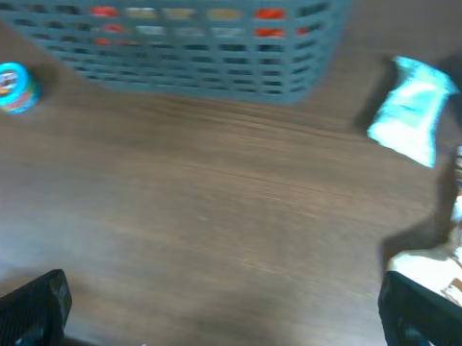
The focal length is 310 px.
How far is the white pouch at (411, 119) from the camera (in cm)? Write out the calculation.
Actual size ≈ 10.6 cm
Edges: (399, 152), (431, 67)
Size in pixels = √((431 − 399)² + (152 − 67)²) = 91 px
Depth = focal length × actual size ÷ size in pixels = 310 × 10.6 ÷ 91 = 36.1 cm
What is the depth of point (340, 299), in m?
0.345
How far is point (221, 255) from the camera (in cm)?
38.2
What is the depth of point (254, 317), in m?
0.356
